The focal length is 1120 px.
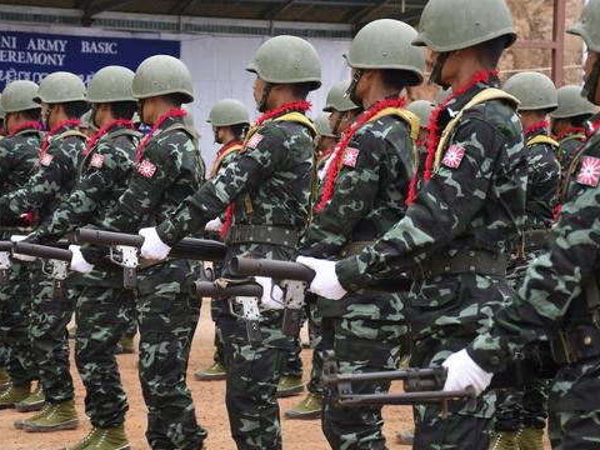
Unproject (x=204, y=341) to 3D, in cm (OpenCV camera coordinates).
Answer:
(-117, 143, 1374)

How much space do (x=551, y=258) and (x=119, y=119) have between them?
5.01m

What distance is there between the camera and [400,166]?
17.5 feet

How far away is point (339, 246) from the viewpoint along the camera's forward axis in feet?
17.5

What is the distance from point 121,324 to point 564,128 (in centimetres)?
436

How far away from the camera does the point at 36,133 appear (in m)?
9.72

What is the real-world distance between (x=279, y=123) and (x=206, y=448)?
271cm

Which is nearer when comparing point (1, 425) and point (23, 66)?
point (1, 425)

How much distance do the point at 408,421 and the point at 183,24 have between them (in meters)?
13.5

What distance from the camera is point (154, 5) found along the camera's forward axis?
20.6 metres

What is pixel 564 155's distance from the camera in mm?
9110

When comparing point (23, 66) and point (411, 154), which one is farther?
point (23, 66)

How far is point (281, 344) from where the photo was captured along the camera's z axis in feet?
20.1

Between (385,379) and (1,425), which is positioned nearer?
(385,379)

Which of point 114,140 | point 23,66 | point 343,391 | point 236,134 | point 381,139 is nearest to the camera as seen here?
point 343,391

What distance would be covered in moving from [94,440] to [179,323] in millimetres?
1266

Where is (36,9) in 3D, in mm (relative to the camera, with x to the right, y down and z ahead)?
(-4682, -3838, 19891)

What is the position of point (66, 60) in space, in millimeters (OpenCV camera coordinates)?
(-4110, -2898, 19718)

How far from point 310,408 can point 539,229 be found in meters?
2.40

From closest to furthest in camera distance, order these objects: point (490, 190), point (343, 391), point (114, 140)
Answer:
point (343, 391)
point (490, 190)
point (114, 140)

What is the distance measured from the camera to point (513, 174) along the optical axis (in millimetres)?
4420

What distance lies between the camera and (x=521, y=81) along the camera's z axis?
351 inches

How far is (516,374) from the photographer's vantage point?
385 centimetres
